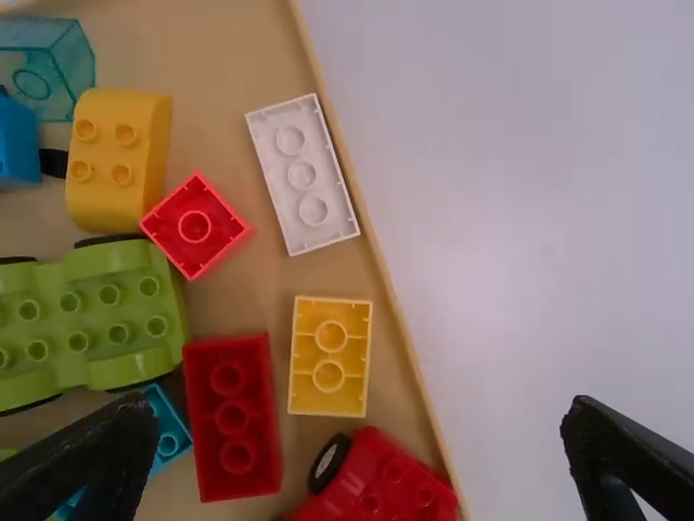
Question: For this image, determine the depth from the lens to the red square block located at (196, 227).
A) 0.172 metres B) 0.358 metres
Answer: A

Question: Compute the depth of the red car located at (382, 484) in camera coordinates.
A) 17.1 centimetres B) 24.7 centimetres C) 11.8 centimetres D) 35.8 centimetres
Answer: A

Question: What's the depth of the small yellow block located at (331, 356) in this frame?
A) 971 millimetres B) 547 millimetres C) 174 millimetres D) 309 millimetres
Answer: C

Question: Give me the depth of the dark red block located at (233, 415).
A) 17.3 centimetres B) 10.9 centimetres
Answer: A

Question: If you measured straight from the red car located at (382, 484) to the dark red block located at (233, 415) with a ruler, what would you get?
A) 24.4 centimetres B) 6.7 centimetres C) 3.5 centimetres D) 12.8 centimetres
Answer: B

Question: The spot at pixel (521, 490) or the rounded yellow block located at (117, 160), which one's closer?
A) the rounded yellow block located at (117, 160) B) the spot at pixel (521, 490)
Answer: A

